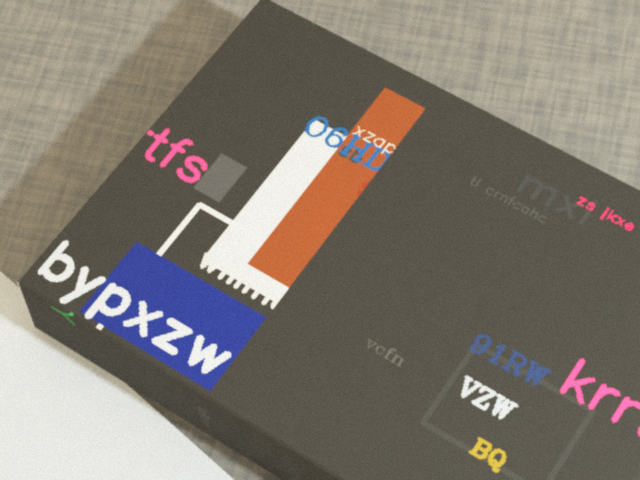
Which of these two is further from the camera: the spot at [595, 293], the spot at [401, 17]?
Answer:
the spot at [401, 17]
What's the distance between the spot at [321, 102] and the spot at [567, 283]?
Answer:
0.112 m
Does the spot at [321, 102] sit beyond the 0.4 m mark from the camera? Answer yes or no.
Answer:
yes
Say the depth of the spot at [570, 419].
Answer:
0.519 m
